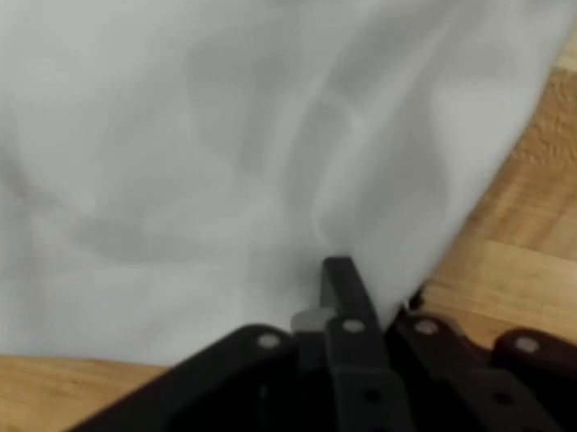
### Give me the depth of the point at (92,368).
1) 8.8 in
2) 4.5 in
1

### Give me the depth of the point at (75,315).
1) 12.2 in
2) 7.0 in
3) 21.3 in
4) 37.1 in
2

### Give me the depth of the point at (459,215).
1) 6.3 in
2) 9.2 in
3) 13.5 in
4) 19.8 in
1

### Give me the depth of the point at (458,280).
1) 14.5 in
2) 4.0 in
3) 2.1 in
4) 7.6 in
4

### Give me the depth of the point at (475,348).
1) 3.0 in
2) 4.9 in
2

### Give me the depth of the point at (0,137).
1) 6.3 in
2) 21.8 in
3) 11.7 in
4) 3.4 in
1

